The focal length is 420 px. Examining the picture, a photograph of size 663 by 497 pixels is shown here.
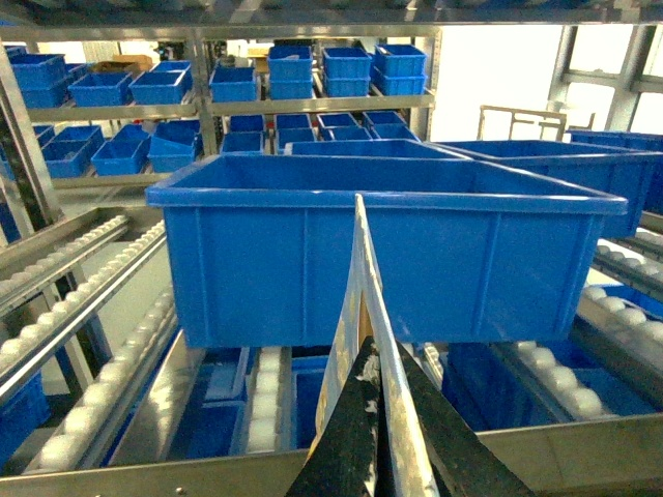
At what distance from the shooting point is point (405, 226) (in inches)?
15.77

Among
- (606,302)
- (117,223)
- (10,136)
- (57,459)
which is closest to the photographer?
(57,459)

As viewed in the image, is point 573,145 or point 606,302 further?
point 573,145

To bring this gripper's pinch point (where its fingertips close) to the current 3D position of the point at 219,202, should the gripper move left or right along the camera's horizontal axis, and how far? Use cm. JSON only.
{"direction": "left", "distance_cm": 11.8}

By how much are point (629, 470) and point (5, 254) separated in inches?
40.11

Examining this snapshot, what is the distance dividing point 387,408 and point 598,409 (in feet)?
1.429

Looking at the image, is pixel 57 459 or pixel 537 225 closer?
pixel 57 459

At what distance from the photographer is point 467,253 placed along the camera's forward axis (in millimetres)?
420

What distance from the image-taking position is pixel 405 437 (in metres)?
0.068

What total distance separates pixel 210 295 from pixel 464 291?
26.0 cm

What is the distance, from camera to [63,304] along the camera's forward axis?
0.631m

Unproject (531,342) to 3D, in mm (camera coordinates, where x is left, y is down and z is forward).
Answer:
(-232, 103, 508)

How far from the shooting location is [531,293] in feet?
1.466

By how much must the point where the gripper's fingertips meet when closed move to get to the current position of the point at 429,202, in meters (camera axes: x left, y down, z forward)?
(-0.073, -0.075, 0.288)

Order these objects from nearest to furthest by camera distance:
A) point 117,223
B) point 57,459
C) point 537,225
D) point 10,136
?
1. point 57,459
2. point 537,225
3. point 10,136
4. point 117,223

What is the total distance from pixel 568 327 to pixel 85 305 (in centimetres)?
69.0

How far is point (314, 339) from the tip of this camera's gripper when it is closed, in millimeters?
346

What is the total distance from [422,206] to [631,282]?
57.2 cm

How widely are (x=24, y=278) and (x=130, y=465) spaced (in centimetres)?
60.5

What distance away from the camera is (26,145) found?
0.902m

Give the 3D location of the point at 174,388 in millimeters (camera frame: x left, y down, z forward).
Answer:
(167, 131, 415)

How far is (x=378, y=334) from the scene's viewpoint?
93 millimetres

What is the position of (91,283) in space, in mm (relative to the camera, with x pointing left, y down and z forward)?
(427, 43, 709)

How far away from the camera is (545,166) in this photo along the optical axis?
0.781 meters

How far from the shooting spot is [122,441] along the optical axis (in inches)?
13.94

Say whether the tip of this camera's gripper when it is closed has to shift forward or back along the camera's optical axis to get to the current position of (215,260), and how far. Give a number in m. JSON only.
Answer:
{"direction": "forward", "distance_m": 0.304}
